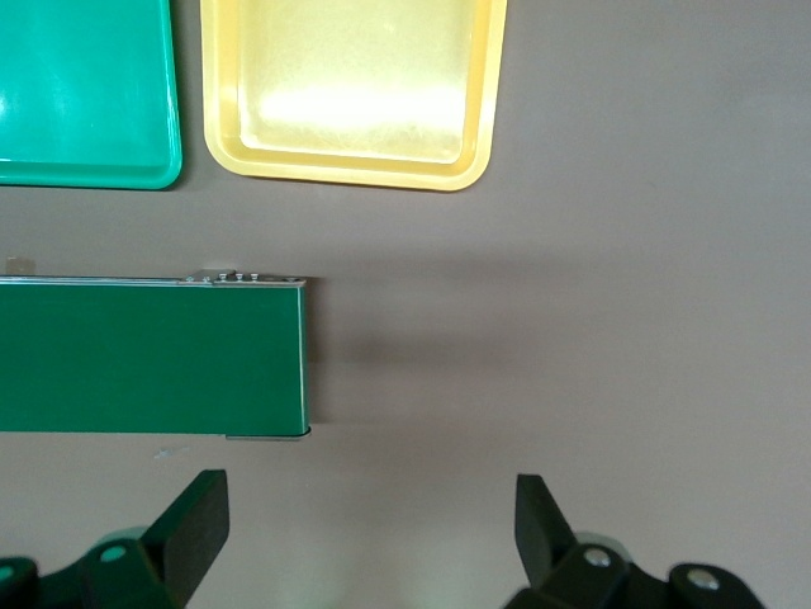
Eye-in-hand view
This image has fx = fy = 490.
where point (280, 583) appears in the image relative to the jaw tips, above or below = Below.
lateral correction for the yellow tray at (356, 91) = Left.
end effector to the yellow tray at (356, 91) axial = 33 centimetres.
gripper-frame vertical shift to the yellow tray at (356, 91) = 23 centimetres up.
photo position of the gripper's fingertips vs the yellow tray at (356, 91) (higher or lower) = Lower.
